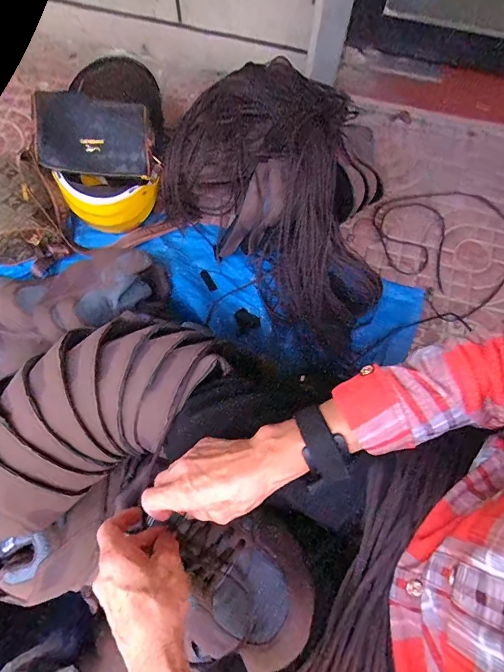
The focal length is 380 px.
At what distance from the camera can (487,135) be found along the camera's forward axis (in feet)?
3.35

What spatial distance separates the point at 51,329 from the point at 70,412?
31.3 cm

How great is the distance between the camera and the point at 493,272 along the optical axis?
920 mm

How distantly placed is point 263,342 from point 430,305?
1.308 feet

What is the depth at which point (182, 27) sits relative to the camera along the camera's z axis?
955 millimetres

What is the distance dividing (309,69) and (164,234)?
588mm

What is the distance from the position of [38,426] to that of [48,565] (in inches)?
6.11

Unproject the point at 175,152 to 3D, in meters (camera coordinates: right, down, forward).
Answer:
(-0.163, -0.390, 0.806)

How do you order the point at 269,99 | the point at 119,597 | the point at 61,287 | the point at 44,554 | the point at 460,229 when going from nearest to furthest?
1. the point at 119,597
2. the point at 44,554
3. the point at 61,287
4. the point at 269,99
5. the point at 460,229

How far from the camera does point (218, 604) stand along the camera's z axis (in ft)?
1.12

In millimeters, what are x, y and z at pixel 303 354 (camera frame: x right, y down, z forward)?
(110, 40, 816)

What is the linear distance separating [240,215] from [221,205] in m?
0.08

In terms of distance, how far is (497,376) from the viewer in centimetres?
27.8

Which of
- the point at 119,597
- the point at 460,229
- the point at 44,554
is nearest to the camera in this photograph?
the point at 119,597

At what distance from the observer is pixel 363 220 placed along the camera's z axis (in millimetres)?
911

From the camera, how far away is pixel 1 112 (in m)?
1.06

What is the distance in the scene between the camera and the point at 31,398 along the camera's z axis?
16.34 inches

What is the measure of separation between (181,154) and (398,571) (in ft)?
2.67

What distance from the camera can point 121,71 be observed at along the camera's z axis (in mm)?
747

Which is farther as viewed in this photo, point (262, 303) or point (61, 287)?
point (262, 303)

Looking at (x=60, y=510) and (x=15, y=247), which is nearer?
(x=60, y=510)

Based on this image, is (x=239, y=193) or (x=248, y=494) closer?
(x=248, y=494)

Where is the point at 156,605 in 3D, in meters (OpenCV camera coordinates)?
(-0.069, 0.193, 0.272)
